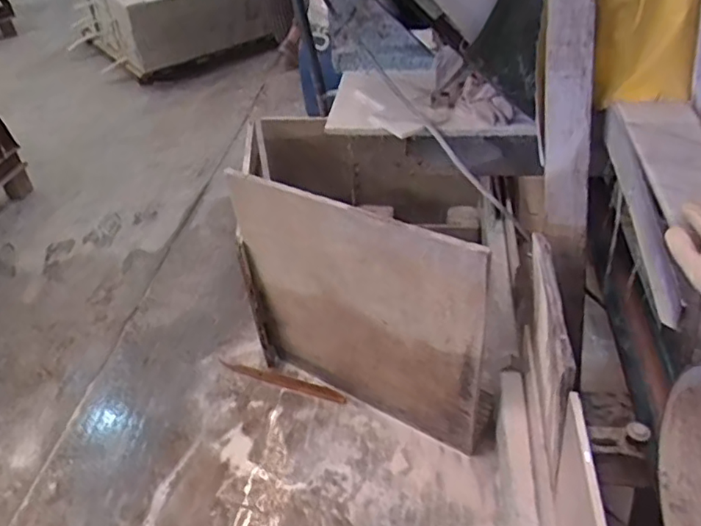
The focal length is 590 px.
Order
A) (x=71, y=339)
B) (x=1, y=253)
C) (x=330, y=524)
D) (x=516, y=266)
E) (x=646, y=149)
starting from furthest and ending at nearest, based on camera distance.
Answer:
(x=1, y=253) > (x=71, y=339) > (x=516, y=266) > (x=330, y=524) > (x=646, y=149)

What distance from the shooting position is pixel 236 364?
5.014 ft

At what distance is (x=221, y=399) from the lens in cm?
143.1

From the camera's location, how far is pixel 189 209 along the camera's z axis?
199.0 centimetres

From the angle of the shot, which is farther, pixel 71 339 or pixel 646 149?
pixel 71 339

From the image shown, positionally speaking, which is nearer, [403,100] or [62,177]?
[403,100]

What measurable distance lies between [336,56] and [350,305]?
48.1cm

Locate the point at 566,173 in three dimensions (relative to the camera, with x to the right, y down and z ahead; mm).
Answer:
(335, -140, 921)

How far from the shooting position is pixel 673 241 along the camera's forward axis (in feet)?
2.049

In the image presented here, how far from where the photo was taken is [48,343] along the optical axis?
1.590m

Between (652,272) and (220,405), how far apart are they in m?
1.041

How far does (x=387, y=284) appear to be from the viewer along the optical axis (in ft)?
3.516

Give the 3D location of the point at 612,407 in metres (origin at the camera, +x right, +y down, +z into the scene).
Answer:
(0.601, 0.331, 1.359)

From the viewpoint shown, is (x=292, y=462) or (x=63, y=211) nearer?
(x=292, y=462)

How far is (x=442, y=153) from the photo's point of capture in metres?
1.047

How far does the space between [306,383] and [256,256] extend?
0.396 metres

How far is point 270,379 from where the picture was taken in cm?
147.5

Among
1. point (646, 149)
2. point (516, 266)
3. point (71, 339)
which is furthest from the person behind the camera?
point (71, 339)

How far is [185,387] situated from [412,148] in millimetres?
844

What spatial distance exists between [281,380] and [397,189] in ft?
2.092

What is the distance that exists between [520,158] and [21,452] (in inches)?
49.55

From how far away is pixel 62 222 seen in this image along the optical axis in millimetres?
1933

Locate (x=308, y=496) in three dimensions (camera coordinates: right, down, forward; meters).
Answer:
(-0.090, 0.496, 1.256)
